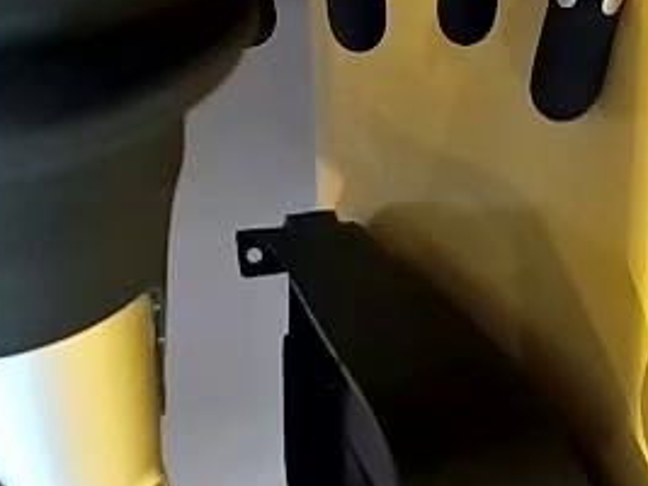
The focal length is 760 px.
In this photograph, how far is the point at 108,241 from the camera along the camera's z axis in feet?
0.205

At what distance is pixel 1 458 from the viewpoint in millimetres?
72

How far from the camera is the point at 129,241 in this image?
6.4 centimetres

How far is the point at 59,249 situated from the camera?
6.1 cm

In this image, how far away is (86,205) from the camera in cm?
5.9

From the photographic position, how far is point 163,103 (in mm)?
56

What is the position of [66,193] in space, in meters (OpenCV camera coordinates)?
(-0.018, -0.004, 0.057)

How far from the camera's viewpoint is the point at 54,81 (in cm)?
5.2

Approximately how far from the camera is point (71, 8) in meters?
0.050

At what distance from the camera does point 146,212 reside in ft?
0.210
